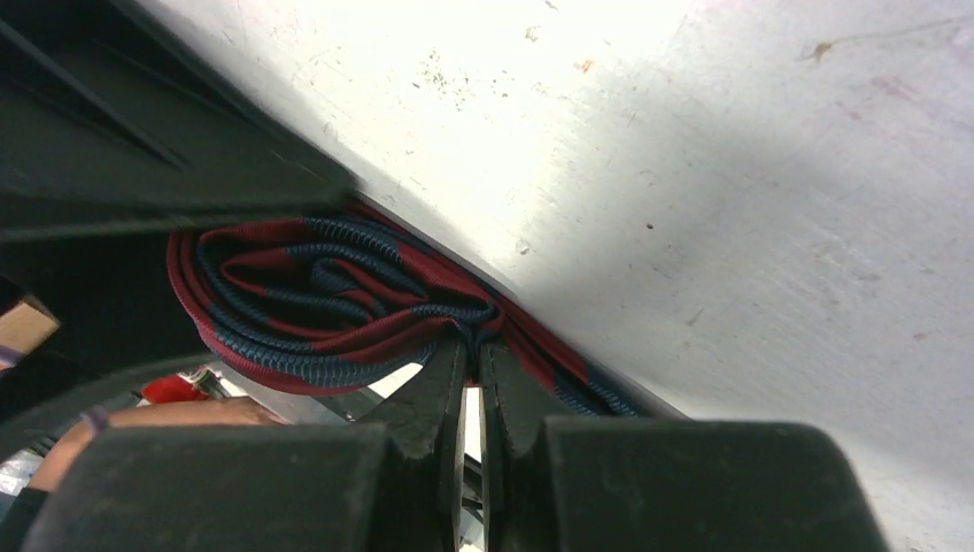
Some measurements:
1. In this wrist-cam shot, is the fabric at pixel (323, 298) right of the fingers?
No.
